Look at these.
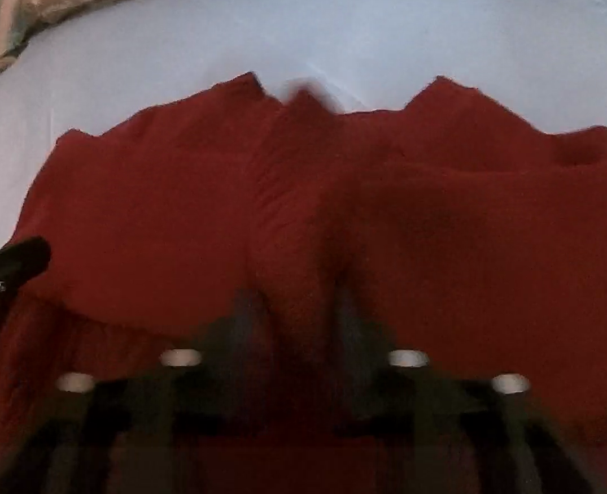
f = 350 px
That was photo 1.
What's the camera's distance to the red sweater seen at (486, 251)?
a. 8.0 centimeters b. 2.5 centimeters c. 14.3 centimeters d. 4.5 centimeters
c.
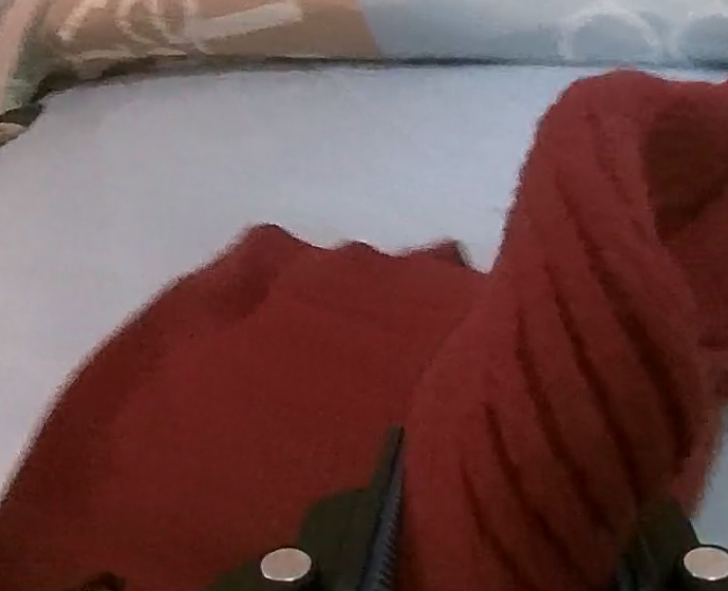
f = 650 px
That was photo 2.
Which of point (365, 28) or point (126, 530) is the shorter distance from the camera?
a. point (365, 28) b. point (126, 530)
b.
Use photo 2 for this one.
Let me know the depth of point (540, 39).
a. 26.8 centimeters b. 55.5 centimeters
b.
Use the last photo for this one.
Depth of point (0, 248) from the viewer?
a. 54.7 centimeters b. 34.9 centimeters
a.
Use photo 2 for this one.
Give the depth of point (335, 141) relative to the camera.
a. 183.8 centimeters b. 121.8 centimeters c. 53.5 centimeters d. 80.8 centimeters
c.
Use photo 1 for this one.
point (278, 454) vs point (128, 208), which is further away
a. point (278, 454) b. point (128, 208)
b.
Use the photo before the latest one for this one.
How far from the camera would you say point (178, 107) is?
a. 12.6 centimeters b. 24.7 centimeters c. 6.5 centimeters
b.
